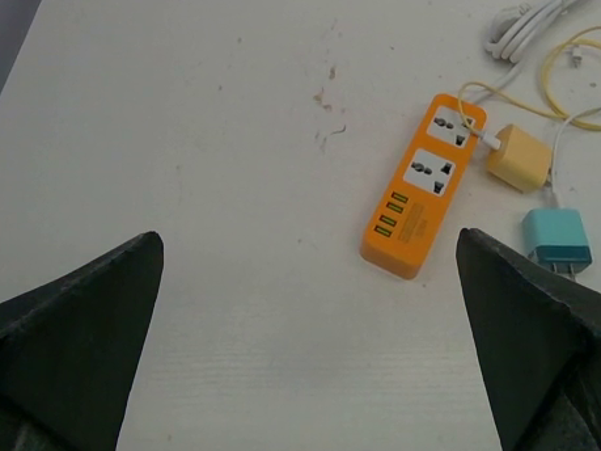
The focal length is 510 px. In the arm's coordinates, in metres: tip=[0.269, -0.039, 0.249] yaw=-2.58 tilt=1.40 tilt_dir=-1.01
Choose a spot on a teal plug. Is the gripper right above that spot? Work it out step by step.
Teal plug: pixel (554, 231)
Going straight down, the gripper lands at: (319, 374)
Offset right in the image ~ 0.176 m
Offset up in the image ~ 0.096 m
Image right, in the arm's axes = (cos(yaw), sin(yaw)) = (cos(-2.58), sin(-2.58)) = (-0.846, -0.533)
Image up, in the arm's axes = (-sin(yaw), cos(yaw)) = (0.533, -0.846)
Move = offset right * image right + offset up * image up = 0.176 * (-0.846, -0.533) + 0.096 * (0.533, -0.846) = (-0.098, -0.175) m
Target = tip + move = (0.269, -0.039) + (-0.098, -0.175) = (0.171, -0.214) m
Length of the move = sqrt((-0.098)**2 + (-0.175)**2) = 0.201 m
Lined up (within 0.02 m)? 0.201 >= 0.02, so no
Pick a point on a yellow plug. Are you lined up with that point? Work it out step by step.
Yellow plug: pixel (521, 161)
Going straight down, the gripper lands at: (319, 374)
Offset right in the image ~ 0.161 m
Offset up in the image ~ 0.154 m
Image right, in the arm's axes = (cos(yaw), sin(yaw)) = (cos(-2.58), sin(-2.58)) = (-0.846, -0.533)
Image up, in the arm's axes = (-sin(yaw), cos(yaw)) = (0.533, -0.846)
Move = offset right * image right + offset up * image up = 0.161 * (-0.846, -0.533) + 0.154 * (0.533, -0.846) = (-0.054, -0.216) m
Target = tip + move = (0.269, -0.039) + (-0.054, -0.216) = (0.215, -0.255) m
Length of the move = sqrt((-0.054)**2 + (-0.216)**2) = 0.223 m
Lined up (within 0.02 m)? 0.223 >= 0.02, so no
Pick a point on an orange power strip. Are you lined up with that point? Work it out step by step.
Orange power strip: pixel (402, 228)
Going straight down, the gripper lands at: (319, 374)
Offset right in the image ~ 0.061 m
Offset up in the image ~ 0.096 m
Image right, in the arm's axes = (cos(yaw), sin(yaw)) = (cos(-2.58), sin(-2.58)) = (-0.846, -0.533)
Image up, in the arm's axes = (-sin(yaw), cos(yaw)) = (0.533, -0.846)
Move = offset right * image right + offset up * image up = 0.061 * (-0.846, -0.533) + 0.096 * (0.533, -0.846) = (0.000, -0.114) m
Target = tip + move = (0.269, -0.039) + (0.000, -0.114) = (0.269, -0.153) m
Length of the move = sqrt(0.000**2 + (-0.114)**2) = 0.114 m
Lined up (within 0.02 m)? 0.114 >= 0.02, so no
